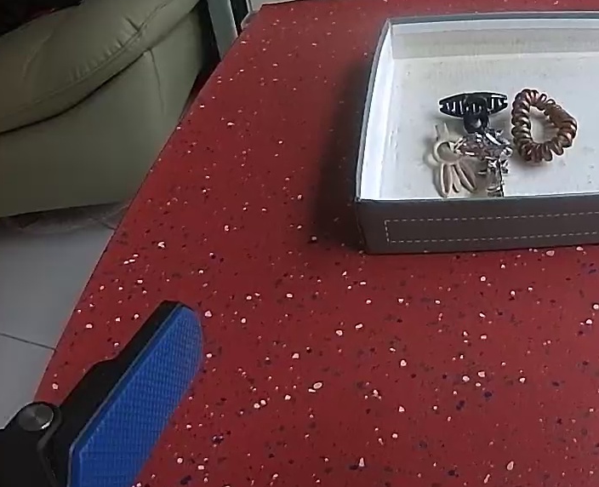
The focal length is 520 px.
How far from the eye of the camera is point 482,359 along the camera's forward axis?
20.9 cm

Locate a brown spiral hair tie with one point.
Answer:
[543,128]

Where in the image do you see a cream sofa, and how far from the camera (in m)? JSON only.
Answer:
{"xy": [56, 66], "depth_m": 0.858}

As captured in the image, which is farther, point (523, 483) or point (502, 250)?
point (502, 250)

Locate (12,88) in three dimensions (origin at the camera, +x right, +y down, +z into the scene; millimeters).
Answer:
(-583, -268, 897)

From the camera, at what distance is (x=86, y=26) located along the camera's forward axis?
84.0 cm

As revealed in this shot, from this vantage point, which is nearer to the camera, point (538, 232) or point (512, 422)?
point (512, 422)

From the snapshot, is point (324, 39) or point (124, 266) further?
point (324, 39)

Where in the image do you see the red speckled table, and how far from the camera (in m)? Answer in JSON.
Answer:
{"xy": [413, 424], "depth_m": 0.198}

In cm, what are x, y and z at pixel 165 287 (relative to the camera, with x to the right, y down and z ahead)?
(-7.4, 2.5, 28.4)

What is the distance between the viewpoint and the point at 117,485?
0.083 metres

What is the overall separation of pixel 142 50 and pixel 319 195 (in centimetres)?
69.7

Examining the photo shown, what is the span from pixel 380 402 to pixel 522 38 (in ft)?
0.993

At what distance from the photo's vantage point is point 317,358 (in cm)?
23.1

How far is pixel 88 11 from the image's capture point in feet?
2.831

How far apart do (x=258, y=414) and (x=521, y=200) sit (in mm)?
149

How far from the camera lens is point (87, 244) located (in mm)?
1189

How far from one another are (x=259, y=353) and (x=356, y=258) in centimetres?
7.0

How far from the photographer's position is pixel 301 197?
1.018ft

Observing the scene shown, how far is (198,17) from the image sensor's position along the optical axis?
3.679 ft

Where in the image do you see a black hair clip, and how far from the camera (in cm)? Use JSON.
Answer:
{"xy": [470, 105], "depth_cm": 30.5}
